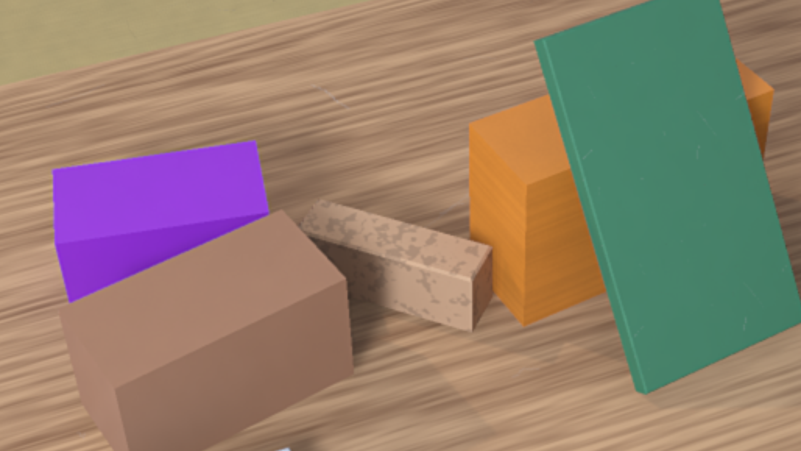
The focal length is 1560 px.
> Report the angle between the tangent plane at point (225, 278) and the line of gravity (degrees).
approx. 90 deg
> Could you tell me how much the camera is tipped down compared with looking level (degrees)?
approx. 42 deg
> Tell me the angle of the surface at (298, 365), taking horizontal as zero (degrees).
approx. 90 deg
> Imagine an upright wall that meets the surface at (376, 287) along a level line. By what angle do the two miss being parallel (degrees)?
approx. 0 deg
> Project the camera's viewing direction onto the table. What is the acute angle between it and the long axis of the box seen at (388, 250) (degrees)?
approx. 64 deg
